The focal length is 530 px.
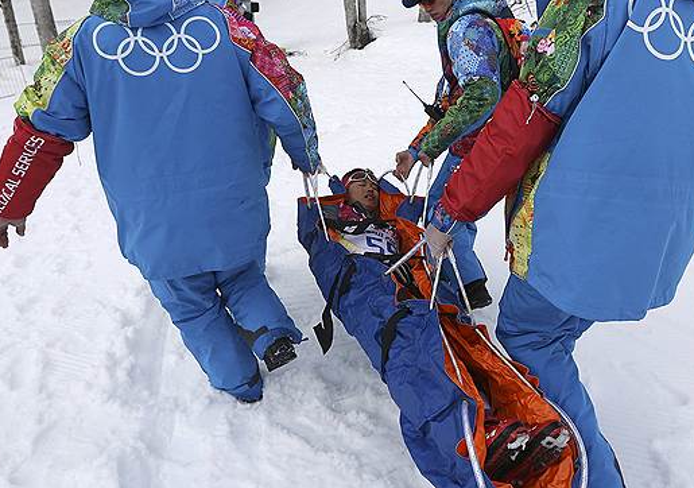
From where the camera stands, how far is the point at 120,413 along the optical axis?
2500mm

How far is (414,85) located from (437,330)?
22.2ft

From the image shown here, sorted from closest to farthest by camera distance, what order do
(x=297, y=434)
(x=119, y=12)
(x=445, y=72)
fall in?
(x=119, y=12)
(x=297, y=434)
(x=445, y=72)

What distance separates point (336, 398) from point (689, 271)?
2249mm

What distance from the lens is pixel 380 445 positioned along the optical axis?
223cm

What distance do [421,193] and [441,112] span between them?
4.91 feet

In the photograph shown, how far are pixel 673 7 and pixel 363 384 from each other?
200cm

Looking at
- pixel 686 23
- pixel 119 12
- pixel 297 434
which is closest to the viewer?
pixel 686 23

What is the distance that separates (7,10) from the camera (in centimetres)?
1229

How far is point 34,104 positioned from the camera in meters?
2.12

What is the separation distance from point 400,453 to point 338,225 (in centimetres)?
136

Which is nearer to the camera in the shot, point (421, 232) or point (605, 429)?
point (605, 429)

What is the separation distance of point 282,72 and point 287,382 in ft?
4.70

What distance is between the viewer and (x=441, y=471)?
172 cm

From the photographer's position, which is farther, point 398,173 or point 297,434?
point 398,173

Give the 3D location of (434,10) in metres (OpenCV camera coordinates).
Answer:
(0.48, -1.26, 2.75)

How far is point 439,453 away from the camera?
1.74m

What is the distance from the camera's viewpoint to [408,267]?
2666mm

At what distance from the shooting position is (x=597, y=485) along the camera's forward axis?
1.69m

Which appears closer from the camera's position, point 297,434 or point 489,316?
point 297,434

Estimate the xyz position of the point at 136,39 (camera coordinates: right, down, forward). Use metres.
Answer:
(-0.76, -0.75, 2.00)

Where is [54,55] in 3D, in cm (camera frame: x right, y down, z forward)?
(-107, -70, 207)

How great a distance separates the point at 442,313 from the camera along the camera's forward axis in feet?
7.26
